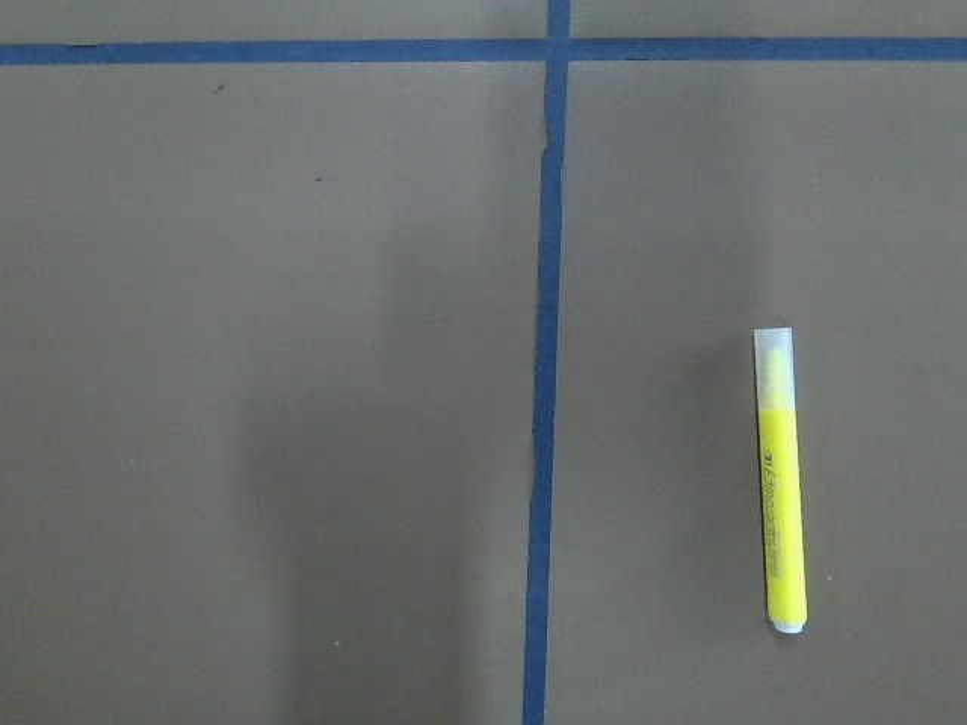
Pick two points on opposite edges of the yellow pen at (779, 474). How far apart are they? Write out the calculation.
True size ≈ 13.3 cm
Endpoints: (771, 330), (788, 633)
Size in the image = √((788 − 771)² + (633 − 330)²) = 303 px
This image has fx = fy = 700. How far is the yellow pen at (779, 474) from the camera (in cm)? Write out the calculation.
Depth = focal length × true size ÷ size in the image = 700 × 13.3 ÷ 303 = 30.7 cm
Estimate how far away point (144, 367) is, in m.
0.338
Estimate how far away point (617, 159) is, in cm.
31.8
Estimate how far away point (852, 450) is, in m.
0.312
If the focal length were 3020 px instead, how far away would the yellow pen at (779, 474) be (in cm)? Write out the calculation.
Depth = focal length × true size ÷ size in the image = 3020 × 13.3 ÷ 303 = 132.6 cm
